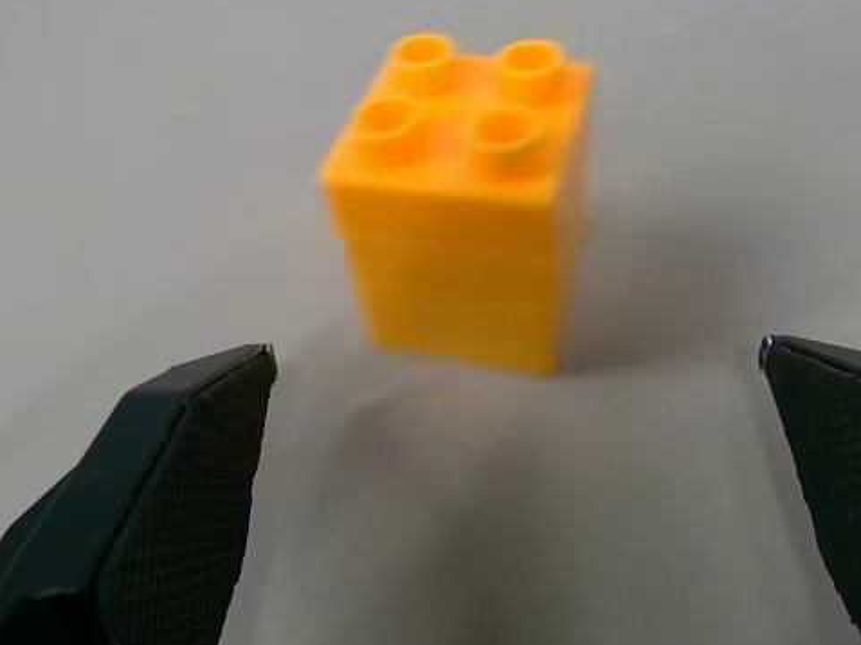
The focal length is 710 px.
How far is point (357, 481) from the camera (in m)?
0.10
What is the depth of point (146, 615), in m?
0.06
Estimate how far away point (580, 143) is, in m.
0.10
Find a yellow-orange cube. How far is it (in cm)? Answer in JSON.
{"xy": [460, 200], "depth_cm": 8.7}
